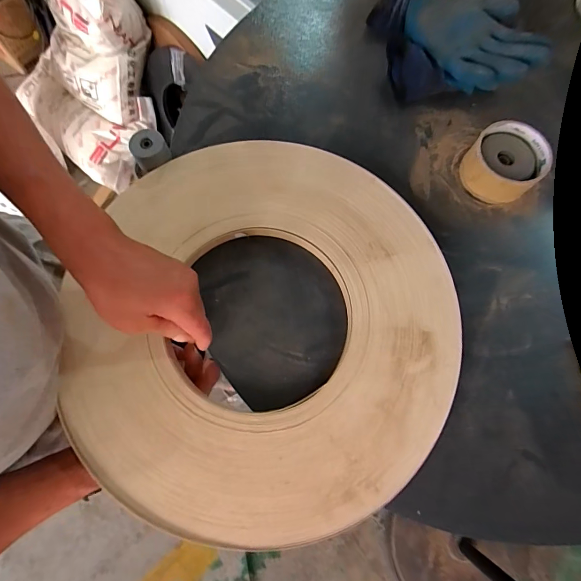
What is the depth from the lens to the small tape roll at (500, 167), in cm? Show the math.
Opposite edges: (471, 196), (537, 130)
Physical size parallel to the image plane ≈ 10.9 cm
Apparent size = √((537 − 471)² + (196 − 130)²) = 93 px
Focal length ≈ 360 px
Distance = focal length × physical size / apparent size = 360 × 10.9 / 93 = 42.2 cm
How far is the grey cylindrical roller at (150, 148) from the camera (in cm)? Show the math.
Opposite edges: (138, 131), (158, 167)
Physical size parallel to the image plane ≈ 4.8 cm
Apparent size = √((158 − 138)² + (167 − 131)²) = 41 px
Distance = focal length × physical size / apparent size = 360 × 4.8 / 41 = 42.1 cm
